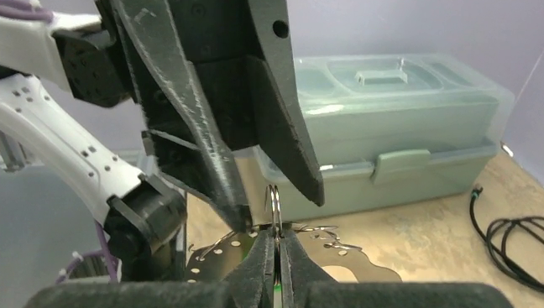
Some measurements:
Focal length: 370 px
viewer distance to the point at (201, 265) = 51 centimetres
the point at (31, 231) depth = 55 centimetres
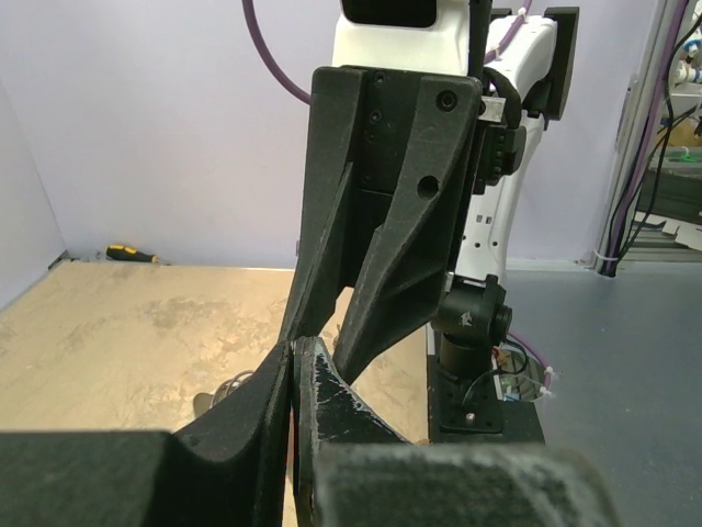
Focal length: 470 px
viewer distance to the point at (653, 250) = 86 centimetres
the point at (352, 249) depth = 21 centimetres
